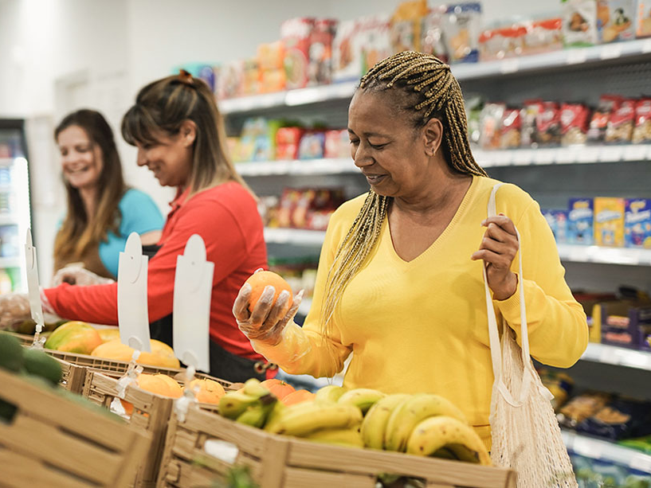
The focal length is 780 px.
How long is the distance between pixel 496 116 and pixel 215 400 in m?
2.38

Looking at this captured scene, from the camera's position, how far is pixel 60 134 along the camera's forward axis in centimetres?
323

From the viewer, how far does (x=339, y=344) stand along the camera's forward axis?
5.71ft

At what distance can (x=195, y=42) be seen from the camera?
5.37 m

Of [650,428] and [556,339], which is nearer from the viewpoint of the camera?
[556,339]

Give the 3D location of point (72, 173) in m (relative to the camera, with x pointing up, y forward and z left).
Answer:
(0.29, 3.18, 1.04)

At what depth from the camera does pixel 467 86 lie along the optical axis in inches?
159

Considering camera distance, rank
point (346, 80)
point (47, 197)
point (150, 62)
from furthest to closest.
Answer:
point (47, 197), point (150, 62), point (346, 80)

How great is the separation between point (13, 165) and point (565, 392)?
4.89m

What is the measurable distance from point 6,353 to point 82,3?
17.1 feet

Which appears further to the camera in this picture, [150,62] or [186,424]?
[150,62]

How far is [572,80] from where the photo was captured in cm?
371

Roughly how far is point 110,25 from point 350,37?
2.17 meters

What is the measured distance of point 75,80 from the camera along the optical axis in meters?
6.05

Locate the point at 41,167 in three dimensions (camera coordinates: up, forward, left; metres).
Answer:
(0.69, 7.00, 2.58)

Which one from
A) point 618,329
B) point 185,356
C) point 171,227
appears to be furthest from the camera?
point 618,329

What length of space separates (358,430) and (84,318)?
1.30 meters

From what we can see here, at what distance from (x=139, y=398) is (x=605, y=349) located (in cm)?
231

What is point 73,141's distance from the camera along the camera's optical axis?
10.4 feet

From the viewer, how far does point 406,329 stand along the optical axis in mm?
1547

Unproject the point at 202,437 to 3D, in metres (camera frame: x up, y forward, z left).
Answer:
(-0.28, 1.11, 0.18)

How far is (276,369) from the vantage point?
208 cm

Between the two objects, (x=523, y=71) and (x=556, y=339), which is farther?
(x=523, y=71)
